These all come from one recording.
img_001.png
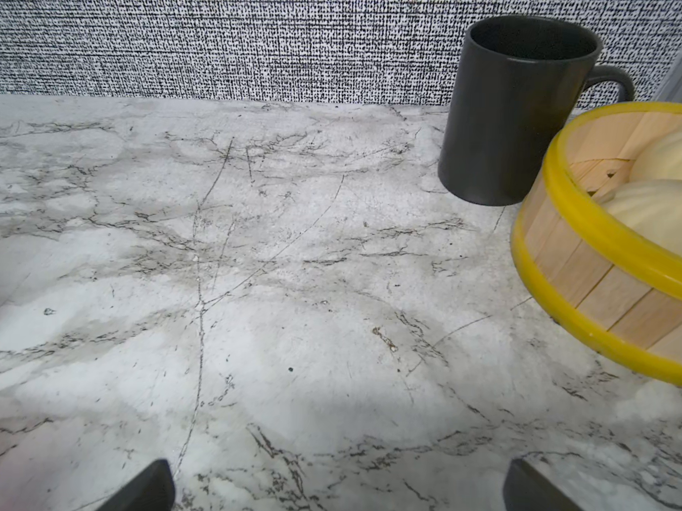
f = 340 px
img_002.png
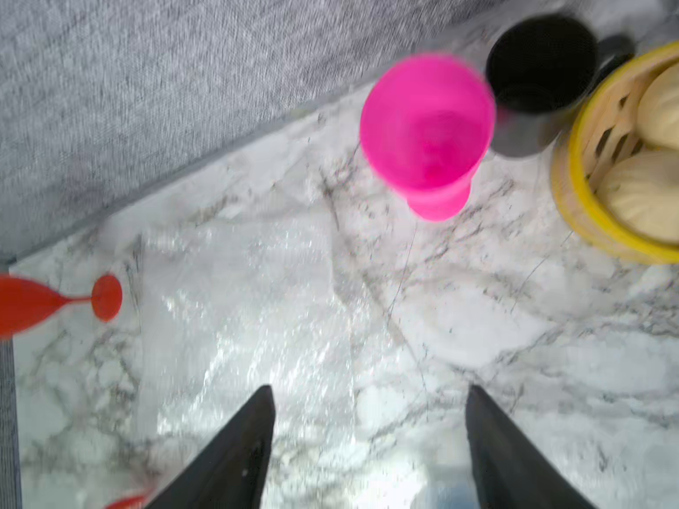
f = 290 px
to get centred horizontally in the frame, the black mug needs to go left.
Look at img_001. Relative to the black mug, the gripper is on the left.
